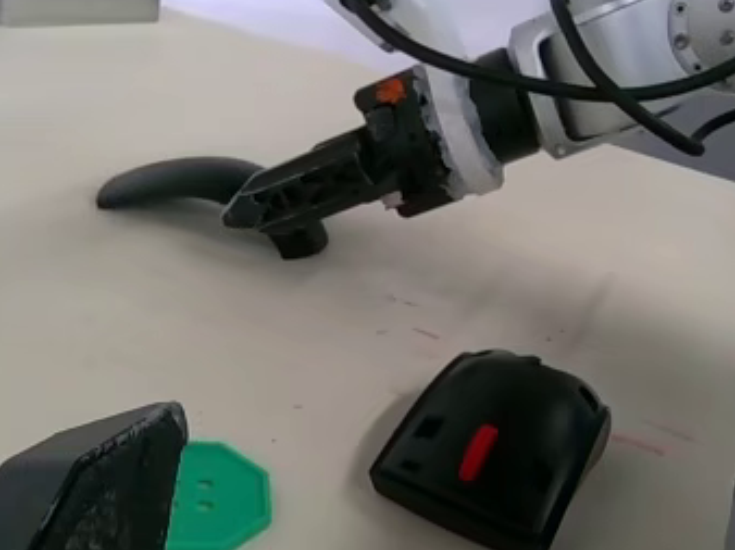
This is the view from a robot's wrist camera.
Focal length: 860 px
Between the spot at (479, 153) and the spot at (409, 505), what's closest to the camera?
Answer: the spot at (409, 505)
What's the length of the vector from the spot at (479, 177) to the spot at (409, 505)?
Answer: 162 millimetres
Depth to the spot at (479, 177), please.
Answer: 362 millimetres
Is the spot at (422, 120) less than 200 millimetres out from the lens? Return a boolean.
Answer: false
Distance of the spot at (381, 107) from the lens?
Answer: 366 millimetres
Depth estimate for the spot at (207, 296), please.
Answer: 353 millimetres
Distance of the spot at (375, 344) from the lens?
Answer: 342 millimetres
